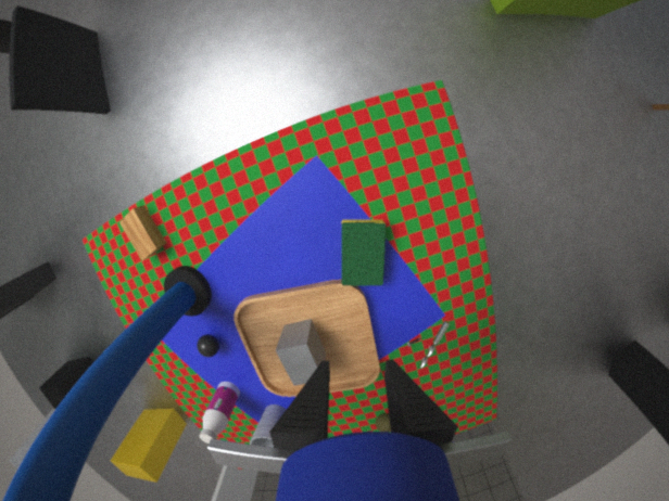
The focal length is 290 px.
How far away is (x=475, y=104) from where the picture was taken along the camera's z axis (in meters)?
0.950

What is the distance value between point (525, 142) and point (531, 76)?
0.315m

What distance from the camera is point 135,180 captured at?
3.545 feet

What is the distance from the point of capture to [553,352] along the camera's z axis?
129.7cm

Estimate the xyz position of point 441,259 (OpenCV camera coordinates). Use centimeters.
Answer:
(16.7, 1.4, 43.2)

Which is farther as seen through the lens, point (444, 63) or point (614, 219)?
point (614, 219)

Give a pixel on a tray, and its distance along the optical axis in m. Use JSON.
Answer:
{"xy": [332, 326], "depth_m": 0.469}

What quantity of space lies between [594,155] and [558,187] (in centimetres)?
31.5

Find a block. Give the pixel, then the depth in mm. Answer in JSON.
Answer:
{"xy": [300, 350], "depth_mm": 401}

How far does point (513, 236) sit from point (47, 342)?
331.5 centimetres

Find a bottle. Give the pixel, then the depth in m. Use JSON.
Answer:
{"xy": [219, 410], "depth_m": 0.450}

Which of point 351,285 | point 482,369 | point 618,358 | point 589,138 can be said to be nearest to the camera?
point 351,285

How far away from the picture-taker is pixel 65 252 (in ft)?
3.962

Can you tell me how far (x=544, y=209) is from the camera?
106.0 cm

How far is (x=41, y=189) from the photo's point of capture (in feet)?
3.582

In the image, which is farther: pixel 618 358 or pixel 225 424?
pixel 618 358

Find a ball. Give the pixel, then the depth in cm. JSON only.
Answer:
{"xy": [207, 345], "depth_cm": 45.4}

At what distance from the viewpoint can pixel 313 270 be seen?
443 millimetres

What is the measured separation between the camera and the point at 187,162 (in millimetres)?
1056

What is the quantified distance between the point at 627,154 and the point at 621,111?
240mm

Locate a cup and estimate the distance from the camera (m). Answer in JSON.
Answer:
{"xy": [266, 424], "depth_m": 0.477}

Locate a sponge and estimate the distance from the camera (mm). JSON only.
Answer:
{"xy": [363, 252], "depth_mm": 401}

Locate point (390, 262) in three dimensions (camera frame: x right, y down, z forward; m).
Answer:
(0.085, 0.019, 0.435)
